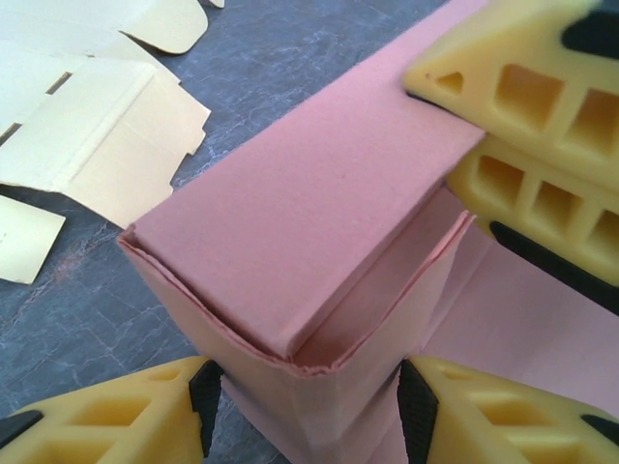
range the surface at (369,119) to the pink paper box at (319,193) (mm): 24
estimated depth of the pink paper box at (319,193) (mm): 65
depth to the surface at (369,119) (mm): 78
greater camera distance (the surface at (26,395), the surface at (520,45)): surface at (26,395)
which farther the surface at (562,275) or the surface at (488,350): surface at (488,350)
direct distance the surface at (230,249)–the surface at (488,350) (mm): 139
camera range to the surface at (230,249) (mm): 60
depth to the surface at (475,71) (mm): 69
